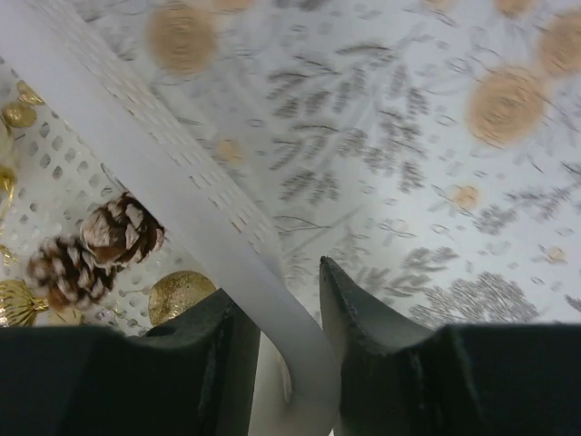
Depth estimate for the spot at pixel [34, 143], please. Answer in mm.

220 mm or so.

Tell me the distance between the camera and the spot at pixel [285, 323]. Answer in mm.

Maybe 98 mm.

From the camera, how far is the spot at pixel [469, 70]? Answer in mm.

Maybe 188 mm.

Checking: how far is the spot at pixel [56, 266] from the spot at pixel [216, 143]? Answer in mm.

133 mm or so.

